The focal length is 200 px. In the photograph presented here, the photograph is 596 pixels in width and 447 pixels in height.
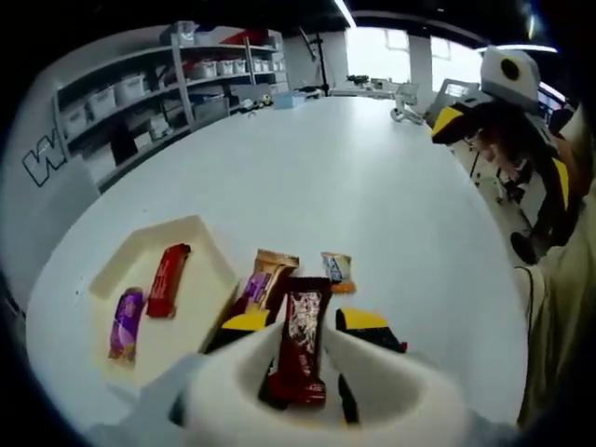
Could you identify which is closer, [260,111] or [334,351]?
[334,351]

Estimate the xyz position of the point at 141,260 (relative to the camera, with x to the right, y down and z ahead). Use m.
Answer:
(-0.212, 0.048, 0.191)

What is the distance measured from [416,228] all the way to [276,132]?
19.68 inches

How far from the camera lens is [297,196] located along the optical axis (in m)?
0.265

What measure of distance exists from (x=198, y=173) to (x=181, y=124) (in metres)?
2.384

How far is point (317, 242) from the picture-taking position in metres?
0.197

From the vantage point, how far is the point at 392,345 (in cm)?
6.1

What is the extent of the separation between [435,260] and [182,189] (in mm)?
428

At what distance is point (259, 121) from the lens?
0.769m

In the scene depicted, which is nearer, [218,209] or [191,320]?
[191,320]

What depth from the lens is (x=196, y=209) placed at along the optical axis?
27.4 centimetres

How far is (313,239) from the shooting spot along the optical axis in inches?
7.91

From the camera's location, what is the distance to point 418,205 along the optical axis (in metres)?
0.225

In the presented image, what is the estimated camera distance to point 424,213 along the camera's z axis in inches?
8.33

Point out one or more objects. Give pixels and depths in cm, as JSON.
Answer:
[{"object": "tabletop", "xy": [372, 177], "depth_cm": 28.6}]

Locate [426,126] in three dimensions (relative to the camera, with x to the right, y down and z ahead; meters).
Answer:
(0.471, -0.372, 0.568)

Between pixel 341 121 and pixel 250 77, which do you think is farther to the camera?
pixel 250 77

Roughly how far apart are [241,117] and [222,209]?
962mm
